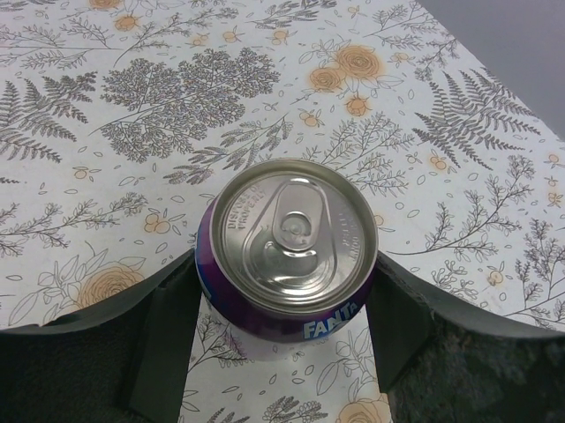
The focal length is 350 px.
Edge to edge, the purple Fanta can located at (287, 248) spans 6.4 cm.
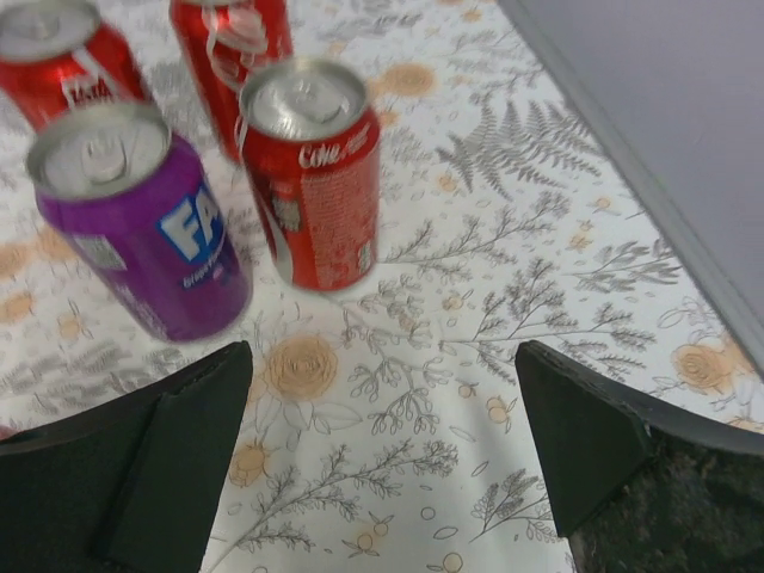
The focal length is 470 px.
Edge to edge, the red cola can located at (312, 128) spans 5.9 cm.
